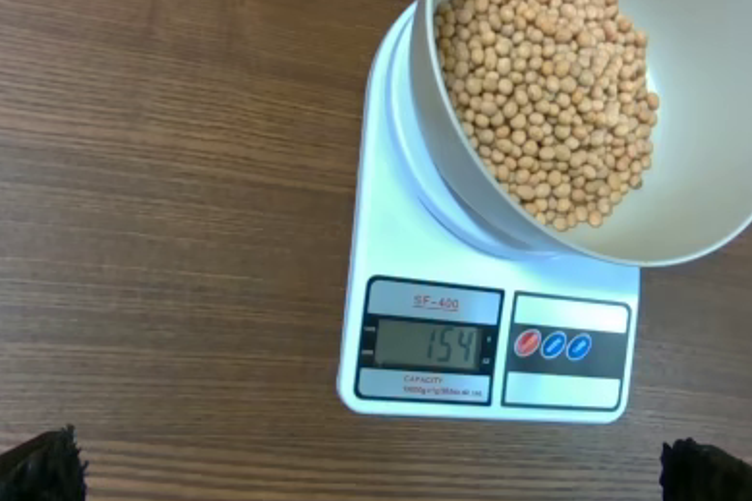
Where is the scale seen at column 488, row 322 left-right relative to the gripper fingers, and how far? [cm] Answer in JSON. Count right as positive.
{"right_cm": 4.6}

